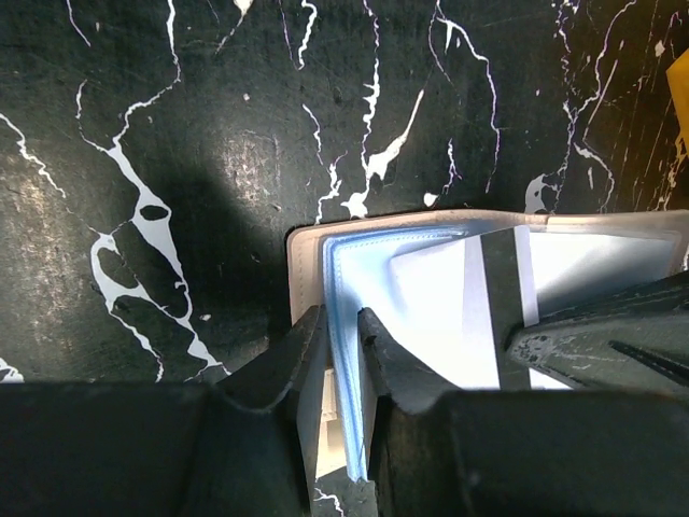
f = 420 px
I'd like the distance from the camera to the point at <563, 67>. In inches, please. Digits only. Answer: 6.7
Quick one: depth of the point at <530, 217>? In inches, please. Digits only. Answer: 7.3
Please determine how far apart the point at <621, 134> and the point at <563, 67> are. In inches, please. Digits only. Answer: 2.0
For this image, determine the depth of the point at <619, 115>. In inches, please. Digits only. Answer: 7.5
Find the depth of the point at <592, 106>. In inches, please. Digits only. Answer: 7.2
Depth to the point at <486, 354>, please. In inches, please. Digits only. Answer: 6.7
